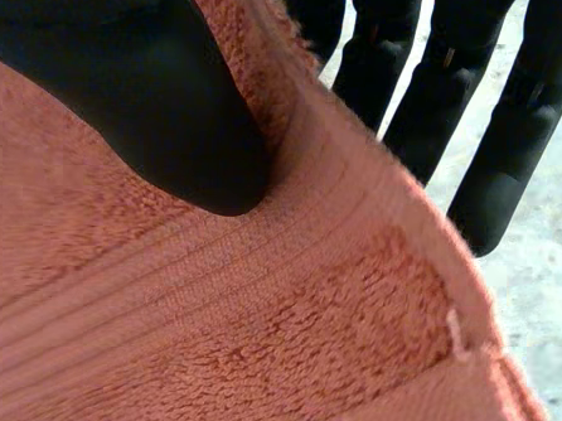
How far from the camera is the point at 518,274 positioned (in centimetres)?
63.9

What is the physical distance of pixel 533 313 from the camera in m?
0.631

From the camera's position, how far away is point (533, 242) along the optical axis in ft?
2.174

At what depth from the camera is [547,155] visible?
28.13 inches

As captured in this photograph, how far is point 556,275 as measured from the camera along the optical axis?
2.169ft

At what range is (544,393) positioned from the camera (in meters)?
0.604

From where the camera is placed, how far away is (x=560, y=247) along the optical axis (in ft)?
2.219

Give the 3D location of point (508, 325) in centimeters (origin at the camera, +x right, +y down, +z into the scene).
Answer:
(29.5, 14.9, 61.3)

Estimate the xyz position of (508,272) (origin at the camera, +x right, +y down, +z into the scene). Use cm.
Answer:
(30.2, 8.3, 63.4)

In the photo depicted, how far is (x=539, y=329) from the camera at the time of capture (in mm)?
626

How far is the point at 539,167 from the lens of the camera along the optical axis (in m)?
0.703
